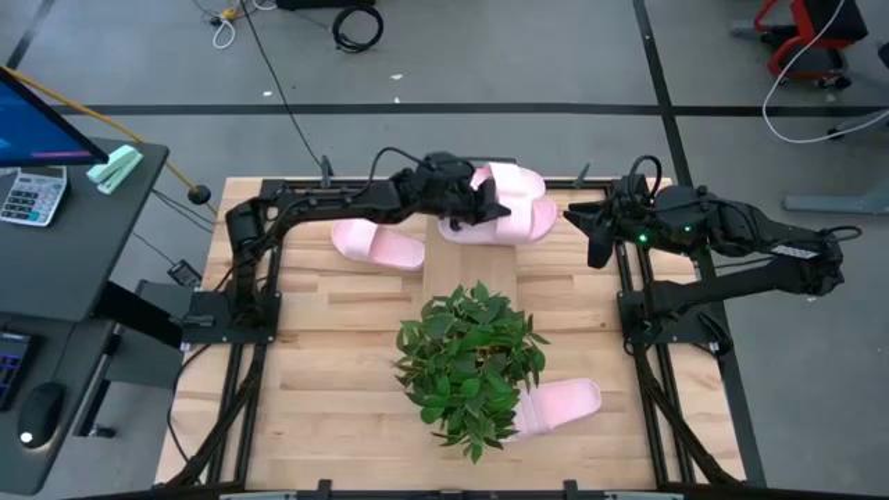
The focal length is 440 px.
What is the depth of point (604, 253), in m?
0.655
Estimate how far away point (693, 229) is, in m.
0.589
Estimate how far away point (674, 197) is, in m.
0.590
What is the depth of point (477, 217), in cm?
89.5
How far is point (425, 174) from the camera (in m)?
0.767
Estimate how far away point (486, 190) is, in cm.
79.7
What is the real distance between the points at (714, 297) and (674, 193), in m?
0.371
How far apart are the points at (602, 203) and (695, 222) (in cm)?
17.7
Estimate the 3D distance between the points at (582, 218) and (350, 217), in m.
0.393
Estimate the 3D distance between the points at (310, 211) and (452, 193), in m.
0.269
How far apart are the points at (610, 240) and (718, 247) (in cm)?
14.2
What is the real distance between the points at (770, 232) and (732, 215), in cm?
6.4
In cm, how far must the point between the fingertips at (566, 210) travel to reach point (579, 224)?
4.2
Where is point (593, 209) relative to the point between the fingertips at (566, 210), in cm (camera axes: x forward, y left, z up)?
-1.6, -4.3, 0.1
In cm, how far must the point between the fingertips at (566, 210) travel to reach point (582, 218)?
4.8
